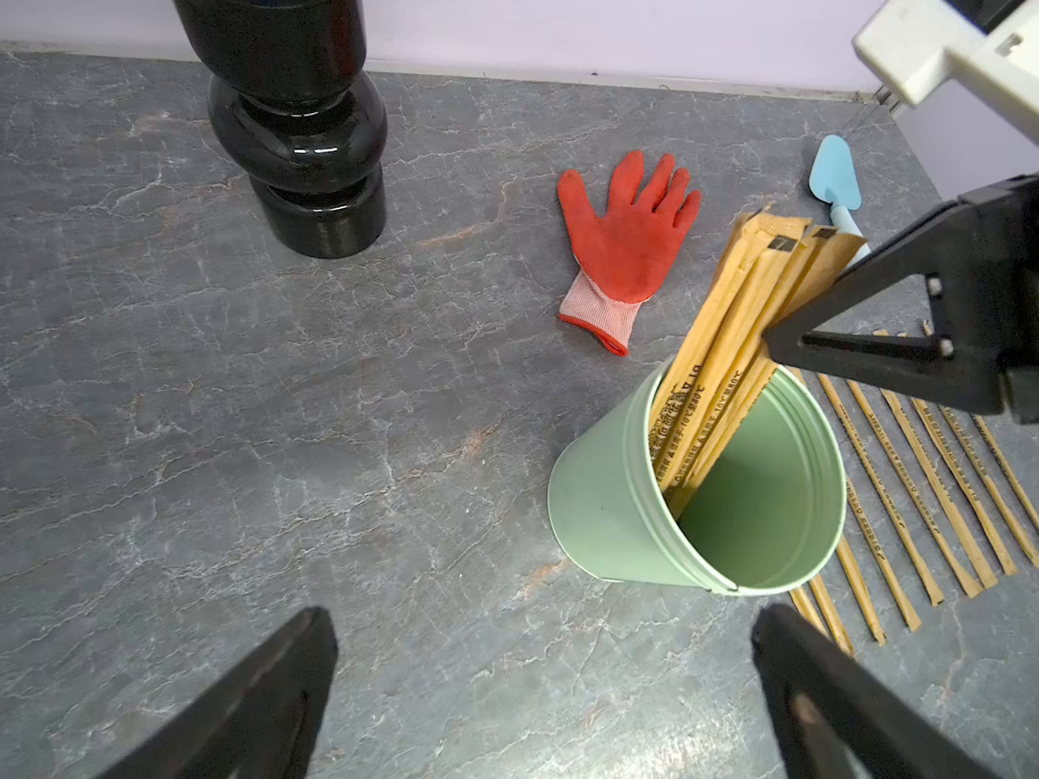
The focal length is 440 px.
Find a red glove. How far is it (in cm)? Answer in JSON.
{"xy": [628, 245], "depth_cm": 41.3}
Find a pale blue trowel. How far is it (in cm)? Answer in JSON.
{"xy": [831, 180], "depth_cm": 52.2}
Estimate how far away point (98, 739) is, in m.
0.228
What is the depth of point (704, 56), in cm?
54.4
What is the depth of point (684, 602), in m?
0.324
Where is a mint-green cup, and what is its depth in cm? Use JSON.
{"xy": [784, 485], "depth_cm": 23.6}
